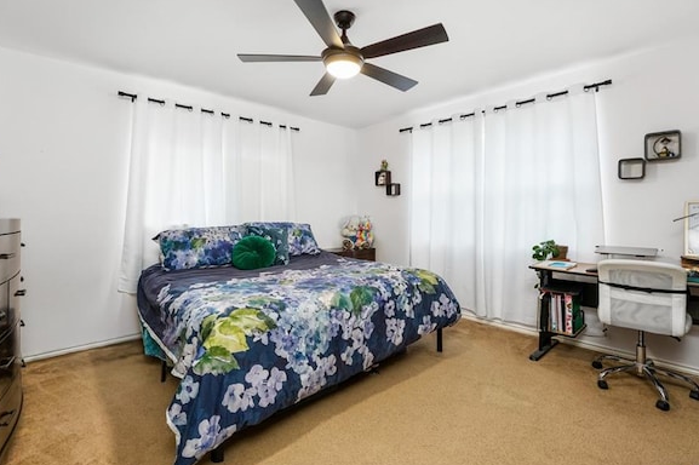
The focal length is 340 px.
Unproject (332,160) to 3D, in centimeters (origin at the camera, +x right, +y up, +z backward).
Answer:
(-24, 99, -472)

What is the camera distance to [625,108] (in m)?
2.77

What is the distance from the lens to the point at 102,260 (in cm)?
302

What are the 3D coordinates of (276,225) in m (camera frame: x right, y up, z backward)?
(-0.75, 0.07, -3.53)

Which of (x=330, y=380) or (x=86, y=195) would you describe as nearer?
(x=330, y=380)

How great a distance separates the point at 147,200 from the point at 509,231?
3.47m

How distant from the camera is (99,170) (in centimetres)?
299

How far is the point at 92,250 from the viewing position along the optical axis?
2.97 metres

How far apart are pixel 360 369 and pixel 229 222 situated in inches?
87.6

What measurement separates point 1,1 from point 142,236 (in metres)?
1.77

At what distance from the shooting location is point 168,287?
2.26 meters

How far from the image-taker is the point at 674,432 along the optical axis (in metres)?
1.79

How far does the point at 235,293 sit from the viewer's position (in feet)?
6.63

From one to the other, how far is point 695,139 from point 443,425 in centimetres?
270

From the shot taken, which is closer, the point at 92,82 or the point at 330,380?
the point at 330,380

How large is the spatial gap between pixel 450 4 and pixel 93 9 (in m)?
2.18

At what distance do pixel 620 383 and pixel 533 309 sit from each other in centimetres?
98

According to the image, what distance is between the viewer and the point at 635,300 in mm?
2150

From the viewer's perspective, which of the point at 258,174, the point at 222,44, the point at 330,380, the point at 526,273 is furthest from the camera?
the point at 258,174

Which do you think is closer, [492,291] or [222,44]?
[222,44]

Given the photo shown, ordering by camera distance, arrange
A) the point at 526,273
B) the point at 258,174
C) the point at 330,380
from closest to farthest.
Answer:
1. the point at 330,380
2. the point at 526,273
3. the point at 258,174

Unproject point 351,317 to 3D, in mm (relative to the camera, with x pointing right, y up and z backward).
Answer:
(13, -527, -2104)

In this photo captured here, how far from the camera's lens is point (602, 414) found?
1.96 metres
